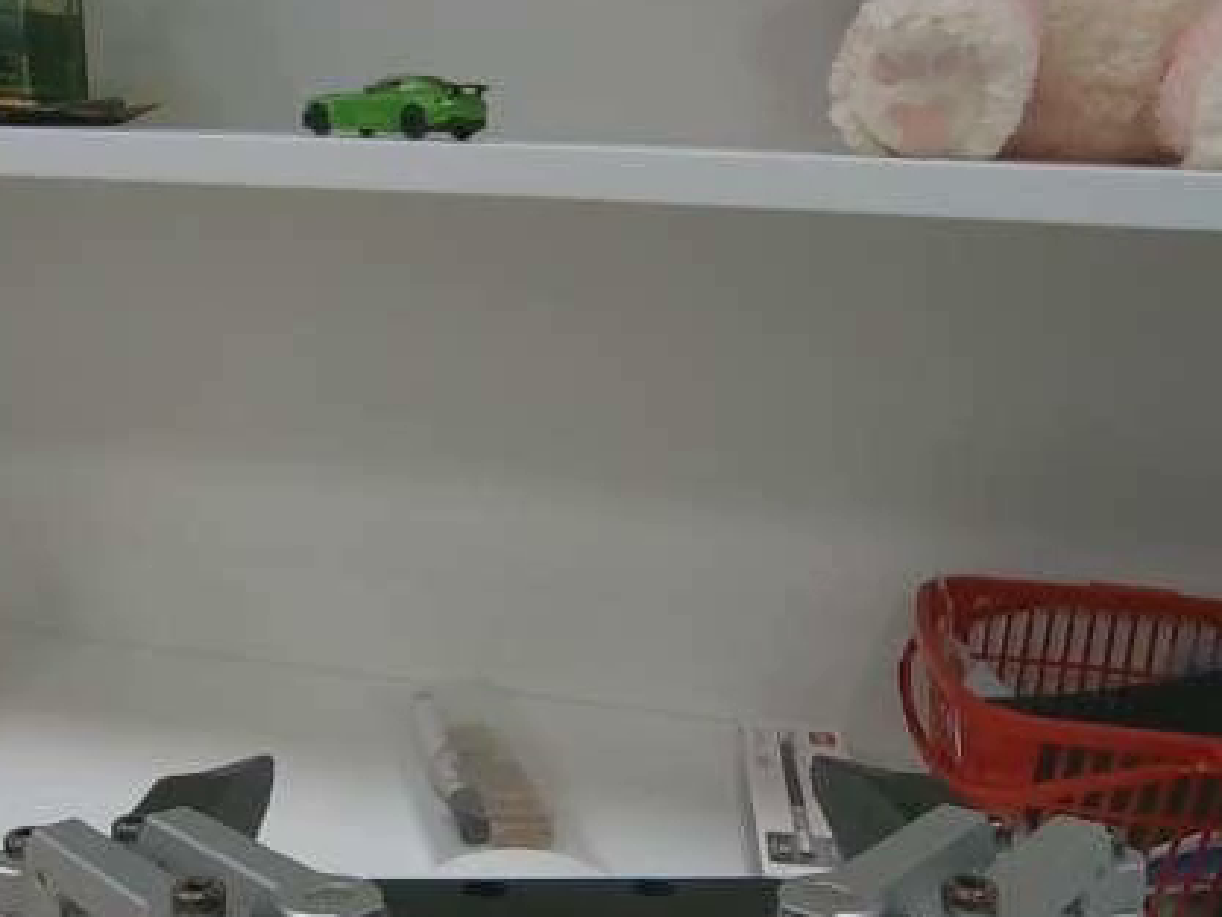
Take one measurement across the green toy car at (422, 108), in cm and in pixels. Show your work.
Actual span ≈ 7.9 cm
Edges: (306, 108), (487, 108)
Span in the image = 487 − 306 = 181 px
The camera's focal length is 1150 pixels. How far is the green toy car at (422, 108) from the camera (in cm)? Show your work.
Depth = focal length × actual span ÷ span in the image = 1150 × 7.9 ÷ 181 = 50.2 cm
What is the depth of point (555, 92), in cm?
63.1
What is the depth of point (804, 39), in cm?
59.6
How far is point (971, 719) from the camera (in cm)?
51.6
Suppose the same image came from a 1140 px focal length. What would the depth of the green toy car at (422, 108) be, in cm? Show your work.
Depth = focal length × actual span ÷ span in the image = 1140 × 7.9 ÷ 181 = 49.8 cm
